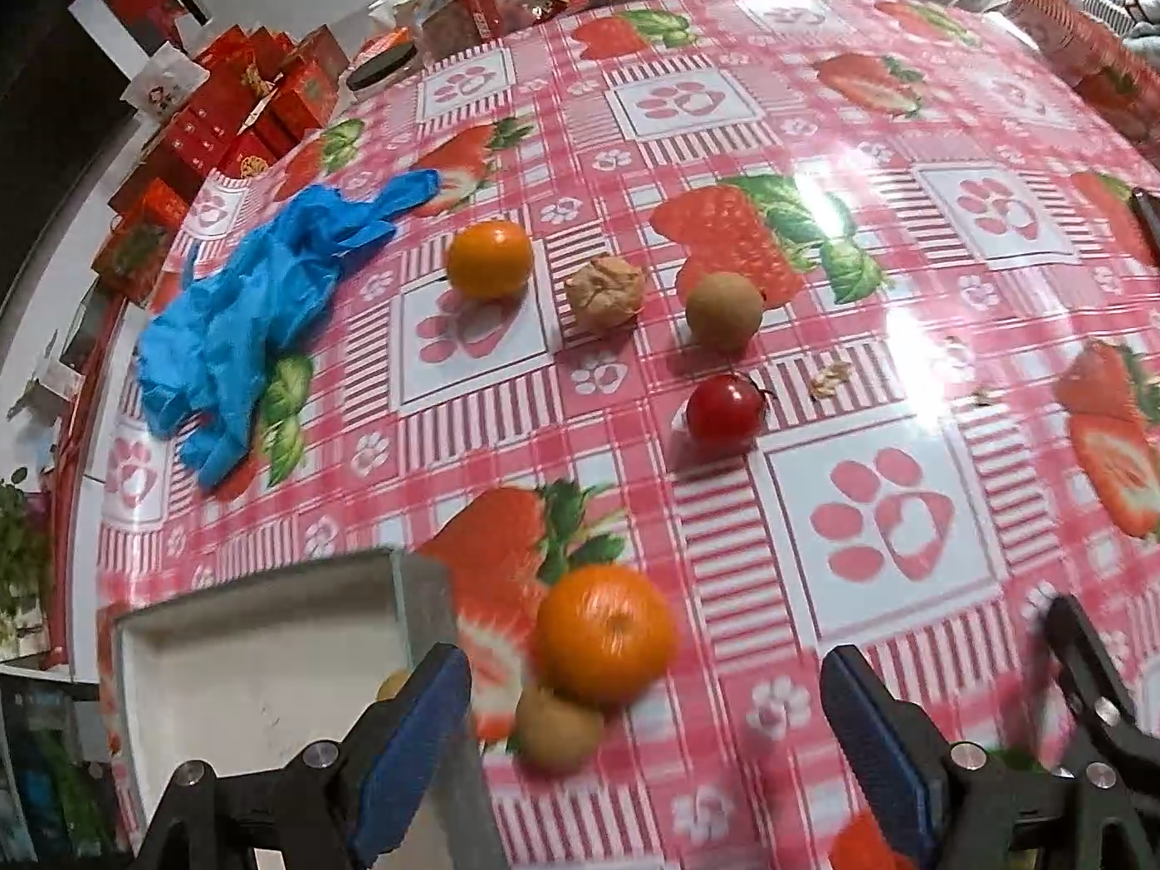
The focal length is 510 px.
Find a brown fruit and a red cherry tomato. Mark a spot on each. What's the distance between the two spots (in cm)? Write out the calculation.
Brown fruit: at (557, 733), depth ≈ 12.7 cm
Red cherry tomato: at (723, 414), depth ≈ 14.6 cm
Difference in the image plane ≈ 9.9 cm
Depth difference = 14.6 − 12.7 = 1.9 cm
Distance = √(difference in the image plane² + depth difference²) = √(9.9² + 1.9²) = 10.1 cm
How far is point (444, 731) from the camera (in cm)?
9.3
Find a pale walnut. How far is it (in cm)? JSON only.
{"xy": [604, 295], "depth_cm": 15.9}
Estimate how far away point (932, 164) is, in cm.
18.1
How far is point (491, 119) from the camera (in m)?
0.237
